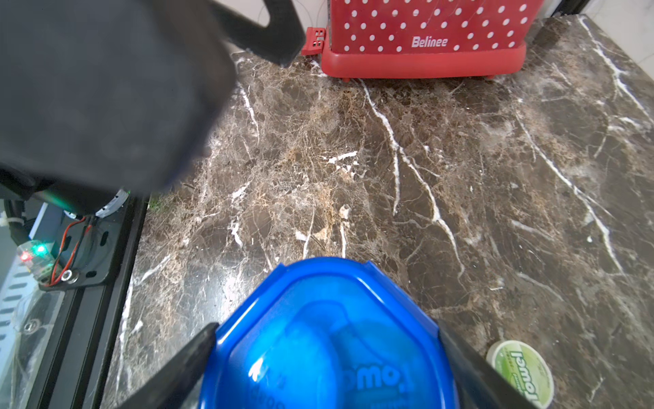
1. How far is the green towel packet at column 518, row 372 from me, looking through this camera?
Options: 9.2 centimeters | 18.7 centimeters
18.7 centimeters
2. Compute the depth of the red toaster at column 424, row 42 in camera coordinates.
Options: 28.8 centimeters | 15.4 centimeters
28.8 centimeters
3. 10 centimeters: is the point at column 380, row 374 farther than that from the camera?
Options: Yes | No
No
4. At what distance from the camera does the point at column 491, row 348 appear?
Options: 37.1 centimeters | 68.7 centimeters | 20.1 centimeters
20.1 centimeters
5. Compare the depth of the point at column 140, row 337 and the point at column 422, row 40. Which is farther?
Options: the point at column 140, row 337 | the point at column 422, row 40
the point at column 422, row 40
